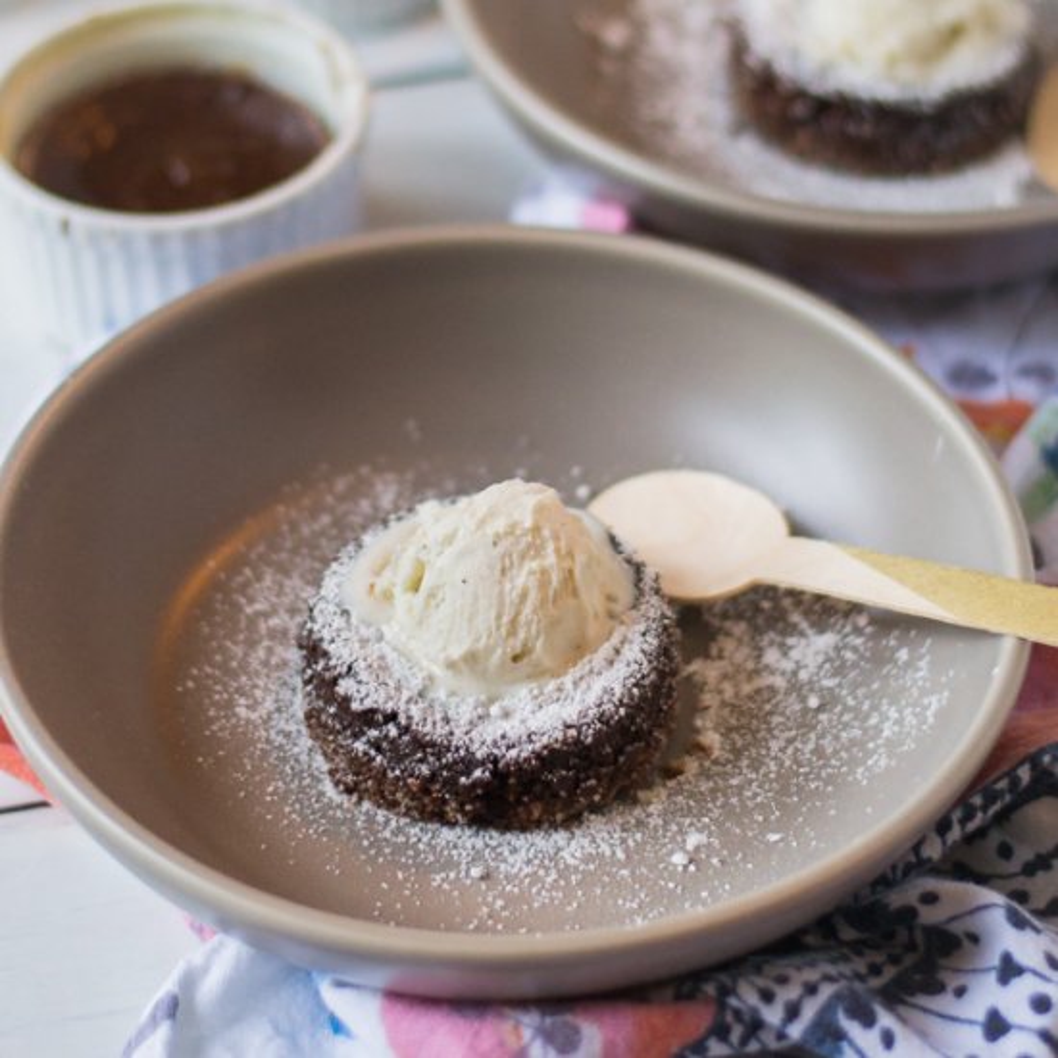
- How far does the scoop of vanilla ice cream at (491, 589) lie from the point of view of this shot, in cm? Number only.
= 46
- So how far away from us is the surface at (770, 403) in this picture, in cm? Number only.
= 54
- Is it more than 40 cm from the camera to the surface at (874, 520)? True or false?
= True.
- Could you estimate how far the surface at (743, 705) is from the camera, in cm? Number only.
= 49
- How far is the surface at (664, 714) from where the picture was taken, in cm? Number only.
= 47
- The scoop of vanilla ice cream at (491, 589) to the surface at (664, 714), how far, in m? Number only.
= 0.04
